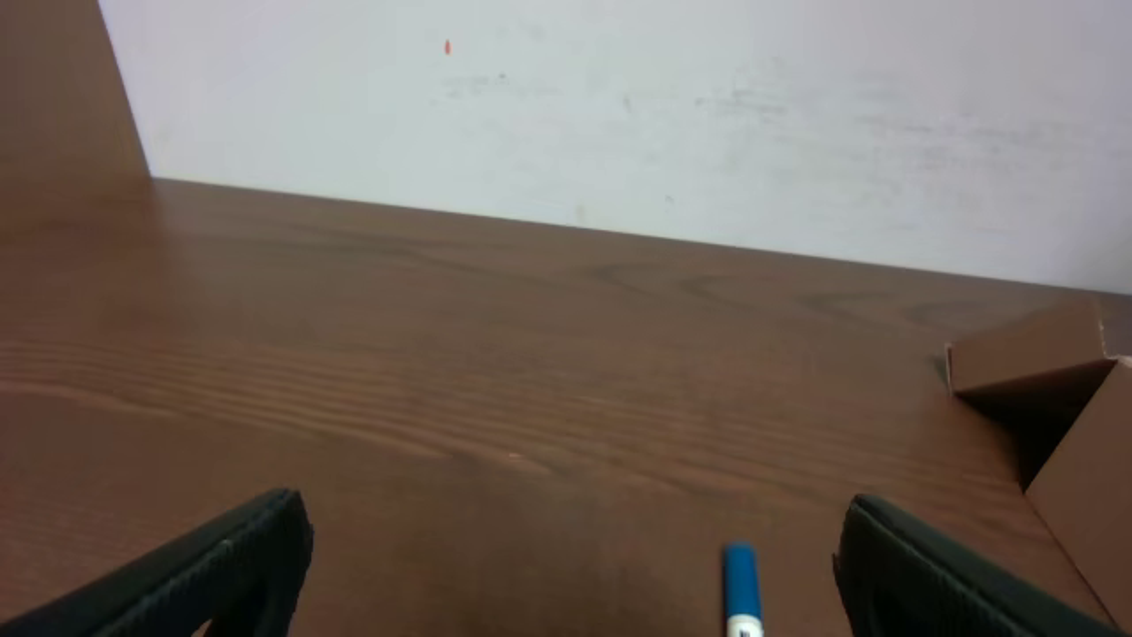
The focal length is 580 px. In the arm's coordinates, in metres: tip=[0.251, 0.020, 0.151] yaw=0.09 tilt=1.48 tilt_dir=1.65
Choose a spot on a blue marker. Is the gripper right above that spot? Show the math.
Blue marker: pixel (740, 574)
Spot straight below the gripper: below the image
Gap right in the image ≈ 0.095 m
Gap up in the image ≈ 0.103 m
Image right, in the arm's axes = (cos(yaw), sin(yaw)) = (cos(0.09), sin(0.09)) = (0.996, 0.090)
Image up, in the arm's axes = (-sin(yaw), cos(yaw)) = (-0.090, 0.996)
Move = gap right * image right + gap up * image up = 0.095 * (0.996, 0.090) + 0.103 * (-0.090, 0.996) = (0.085, 0.111) m
Target = tip + move = (0.251, 0.020) + (0.085, 0.111) = (0.336, 0.131) m
Length of the move = sqrt(0.085^2 + 0.111^2) = 0.140 m
Lined up (within 0.02 m)? 0.140 >= 0.02, so no
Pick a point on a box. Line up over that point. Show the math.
Box: pixel (1039, 370)
Spot straight below the gripper: below the image
Gap right in the image ≈ 0.285 m
Gap up in the image ≈ 0.204 m
Image right, in the arm's axes = (cos(yaw), sin(yaw)) = (cos(0.09), sin(0.09)) = (0.996, 0.090)
Image up, in the arm's axes = (-sin(yaw), cos(yaw)) = (-0.090, 0.996)
Move = gap right * image right + gap up * image up = 0.285 * (0.996, 0.090) + 0.204 * (-0.090, 0.996) = (0.266, 0.229) m
Target = tip + move = (0.251, 0.020) + (0.266, 0.229) = (0.517, 0.249) m
Length of the move = sqrt(0.266^2 + 0.229^2) = 0.351 m
Already lined up (within 0.02 m)? 0.351 >= 0.02, so no
